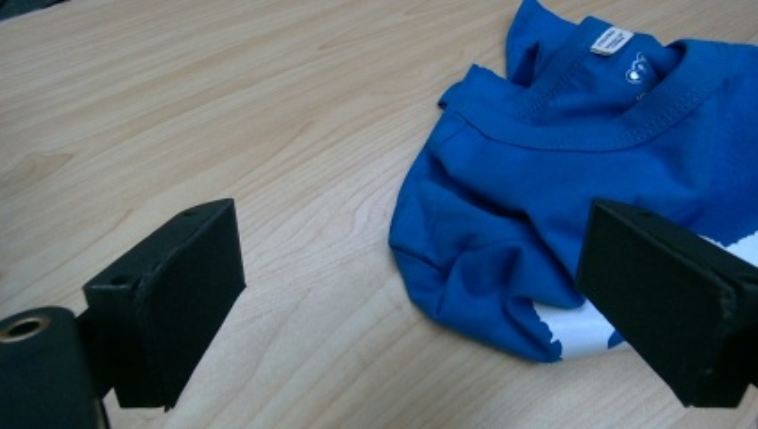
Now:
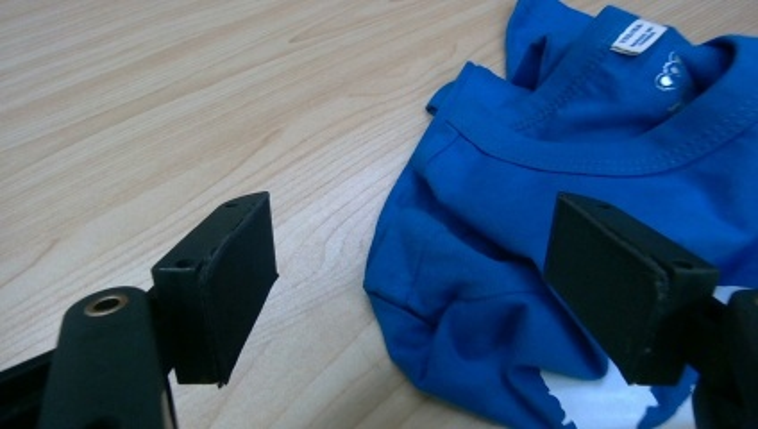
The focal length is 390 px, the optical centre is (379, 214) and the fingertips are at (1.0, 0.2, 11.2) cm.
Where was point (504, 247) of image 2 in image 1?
[504, 206]
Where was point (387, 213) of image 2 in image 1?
[406, 187]
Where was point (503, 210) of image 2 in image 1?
[503, 178]
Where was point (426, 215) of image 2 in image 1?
[440, 187]
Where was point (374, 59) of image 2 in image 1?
[392, 63]
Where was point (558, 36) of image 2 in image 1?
[549, 42]
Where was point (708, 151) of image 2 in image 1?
[665, 128]
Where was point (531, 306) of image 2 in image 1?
[525, 249]
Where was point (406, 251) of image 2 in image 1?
[424, 213]
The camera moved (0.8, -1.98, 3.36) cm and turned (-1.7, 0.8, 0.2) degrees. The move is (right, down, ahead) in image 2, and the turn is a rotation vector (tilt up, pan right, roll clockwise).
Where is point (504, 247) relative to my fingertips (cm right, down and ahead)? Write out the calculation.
Match in image 1: (504, 206)
Lens distortion: small
With the camera's turn undone = (504, 206) rotated by (1.7, -0.8, -0.2) degrees = (498, 194)
Shift in y = 194 - 247 = -53 px
Pixels from centre = 194 - 214 = -20 px
Depth = (focal length · move down - pixels from centre · move ahead) / shift = (390 · (-1.98) - (-20) · 3.36) / (-53) = (-772.2 - (-67.2)) / (-53) = -705 / (-53) = 13.3 cm
Right of the camera = (x - centre x) · depth / focal length = (504 - 379) · 13.3 / 390 = 4.3 cm
Down from the camera = (y - centre y) · depth / focal length = (247 - 214) · 13.3 / 390 = 1.1 cm
Offset = (right, down, depth) - fingertips = (4.3, 1.1, 13.3) - (1.0, 0.2, 11.2) = (3.3, 0.9, 2.1) cm
Between the fingers? no
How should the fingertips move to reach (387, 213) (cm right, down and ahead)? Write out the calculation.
Match in image 1: (406, 187)
Lens distortion: small
With the camera's turn undone = (406, 187) rotated by (1.7, -0.8, -0.2) degrees = (400, 175)
Shift in y = 175 - 213 = -38 px
Pixels from centre = 175 - 214 = -39 px
Depth = (focal length · move down - pixels from centre · move ahead) / shift = (390 · (-1.98) - (-39) · 3.36) / (-38) = (-772.2 - (-131.04)) / (-38) = -641.16 / (-38) = 16.9 cm
Right of the camera = (x - centre x) · depth / focal length = (387 - 379) · 16.9 / 390 = 0.3 cm
Down from the camera = (y - centre y) · depth / focal length = (213 - 214) · 16.9 / 390 = 0.0 cm
Offset = (right, down, depth) - fingertips = (0.3, 0.0, 16.9) - (1.0, 0.2, 11.2) = (-0.7, -0.2, 5.7) cm
Between the fingers? no
